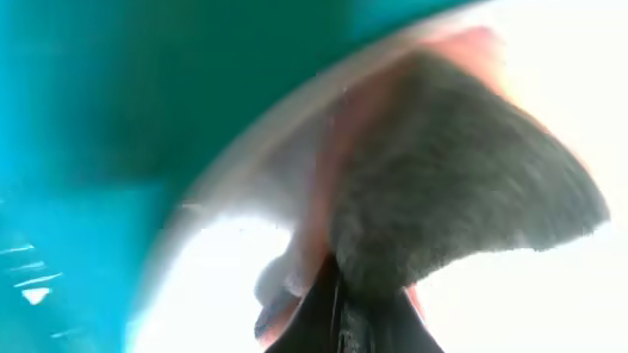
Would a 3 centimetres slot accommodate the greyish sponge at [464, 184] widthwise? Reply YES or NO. NO.
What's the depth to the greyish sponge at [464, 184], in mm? Depth: 101 millimetres.
